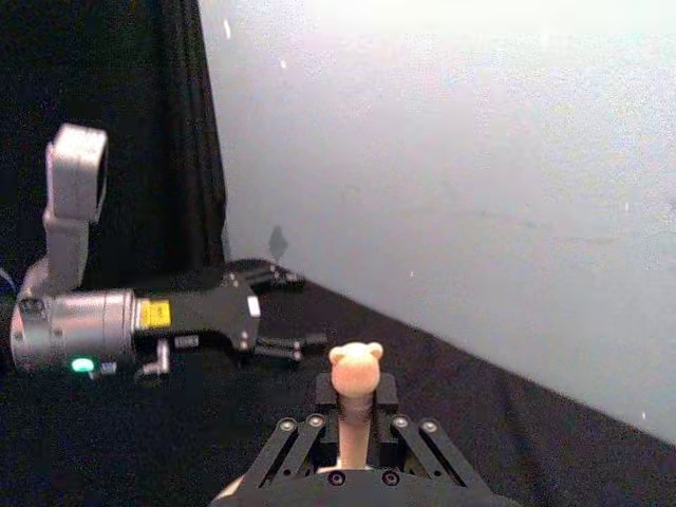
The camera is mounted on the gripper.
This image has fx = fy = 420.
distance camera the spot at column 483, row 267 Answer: Looks like 49.7 cm.
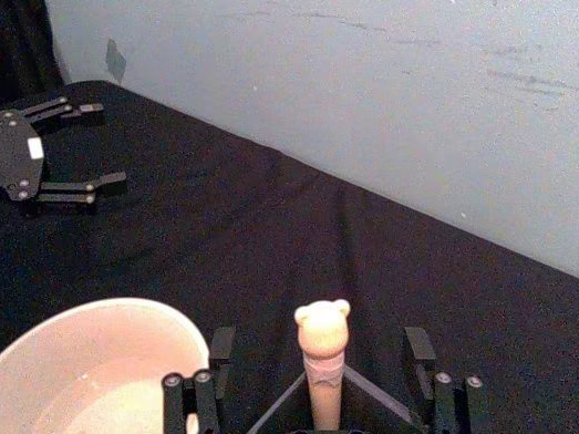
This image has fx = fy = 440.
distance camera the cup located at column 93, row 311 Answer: Looks like 28.5 cm.
